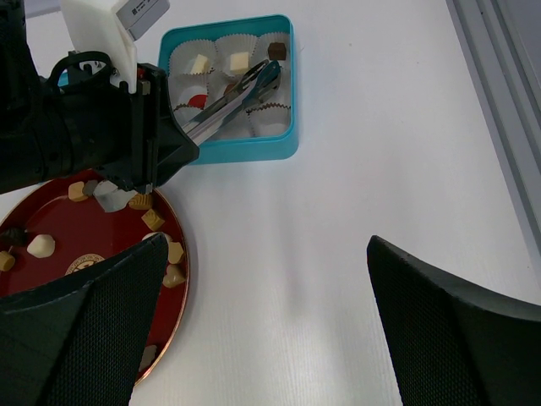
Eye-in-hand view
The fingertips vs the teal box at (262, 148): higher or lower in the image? lower
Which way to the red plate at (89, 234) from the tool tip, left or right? left
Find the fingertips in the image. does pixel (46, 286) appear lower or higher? lower
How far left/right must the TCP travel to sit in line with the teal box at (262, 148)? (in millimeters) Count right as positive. -10
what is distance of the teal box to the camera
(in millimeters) 404
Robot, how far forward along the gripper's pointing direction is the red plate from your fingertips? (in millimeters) 172
